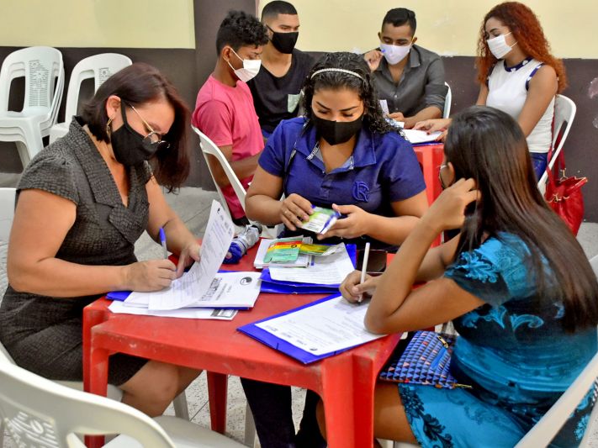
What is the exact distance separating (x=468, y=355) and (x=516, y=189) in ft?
1.32

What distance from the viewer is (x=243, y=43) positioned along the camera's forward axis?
3.20m

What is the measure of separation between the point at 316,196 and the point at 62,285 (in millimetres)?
845

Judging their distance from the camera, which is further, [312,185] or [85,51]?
[85,51]

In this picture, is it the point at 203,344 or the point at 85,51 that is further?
the point at 85,51

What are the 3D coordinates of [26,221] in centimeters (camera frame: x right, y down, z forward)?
(-69, -1, 167)

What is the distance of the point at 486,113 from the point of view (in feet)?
5.02

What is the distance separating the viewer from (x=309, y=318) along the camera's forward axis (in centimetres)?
155

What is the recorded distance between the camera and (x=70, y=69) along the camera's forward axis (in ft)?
17.4

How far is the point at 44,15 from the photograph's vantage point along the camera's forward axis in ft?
17.4

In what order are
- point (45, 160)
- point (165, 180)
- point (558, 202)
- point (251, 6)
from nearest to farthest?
point (45, 160), point (165, 180), point (558, 202), point (251, 6)

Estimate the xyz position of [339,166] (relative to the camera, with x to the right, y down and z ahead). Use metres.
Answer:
(0.13, -0.19, 2.17)

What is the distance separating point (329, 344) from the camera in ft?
4.67

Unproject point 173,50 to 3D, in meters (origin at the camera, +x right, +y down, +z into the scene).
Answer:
(-0.95, -1.31, 5.00)

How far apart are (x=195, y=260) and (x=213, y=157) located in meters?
1.20

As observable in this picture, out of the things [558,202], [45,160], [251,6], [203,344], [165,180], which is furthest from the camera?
[251,6]

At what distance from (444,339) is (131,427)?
1.03m

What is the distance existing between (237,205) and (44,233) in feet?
4.72

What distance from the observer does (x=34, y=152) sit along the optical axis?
4968 millimetres

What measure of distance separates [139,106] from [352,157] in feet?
2.28

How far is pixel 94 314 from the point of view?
1.61 m

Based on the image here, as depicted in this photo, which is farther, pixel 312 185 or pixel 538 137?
pixel 538 137

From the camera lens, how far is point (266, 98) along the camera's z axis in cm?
378
